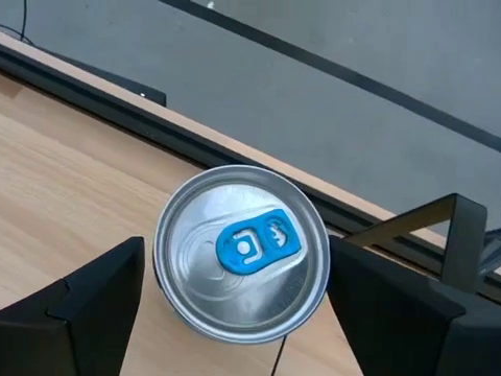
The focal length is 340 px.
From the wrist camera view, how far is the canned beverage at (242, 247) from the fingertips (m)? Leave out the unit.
0.009
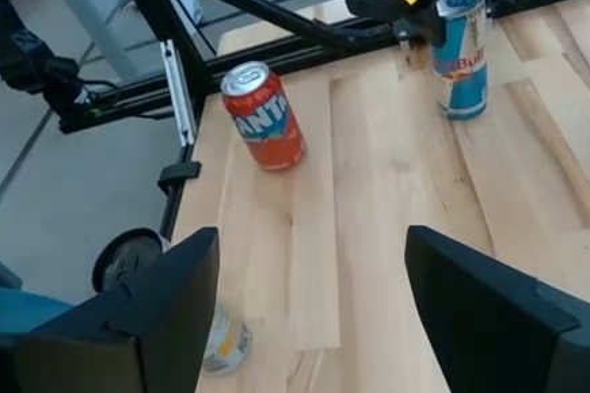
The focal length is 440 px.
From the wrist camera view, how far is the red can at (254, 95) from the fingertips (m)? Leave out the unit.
0.353
